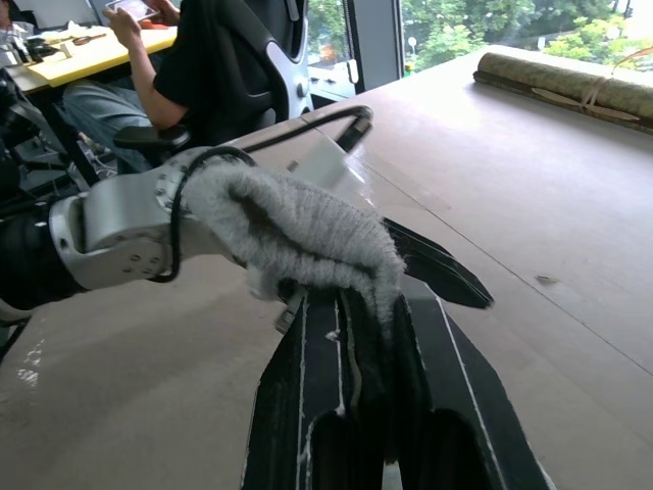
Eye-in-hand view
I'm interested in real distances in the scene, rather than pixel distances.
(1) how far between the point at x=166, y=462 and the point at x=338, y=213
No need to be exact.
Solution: approximately 215 millimeters
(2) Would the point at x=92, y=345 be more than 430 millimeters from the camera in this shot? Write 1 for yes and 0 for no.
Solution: 0
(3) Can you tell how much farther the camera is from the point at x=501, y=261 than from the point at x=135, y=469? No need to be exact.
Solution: approximately 64 millimeters
